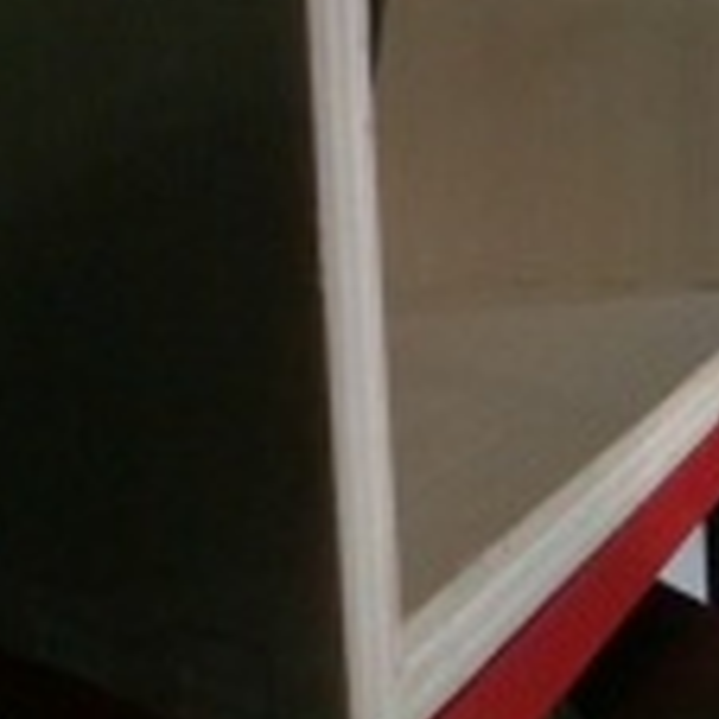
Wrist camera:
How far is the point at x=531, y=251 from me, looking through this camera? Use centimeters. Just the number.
13.6

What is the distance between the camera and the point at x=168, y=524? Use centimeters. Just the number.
6.4

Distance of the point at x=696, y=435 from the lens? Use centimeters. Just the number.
9.8

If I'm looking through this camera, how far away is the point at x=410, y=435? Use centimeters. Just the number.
9.3

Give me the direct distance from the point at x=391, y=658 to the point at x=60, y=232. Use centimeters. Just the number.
3.0

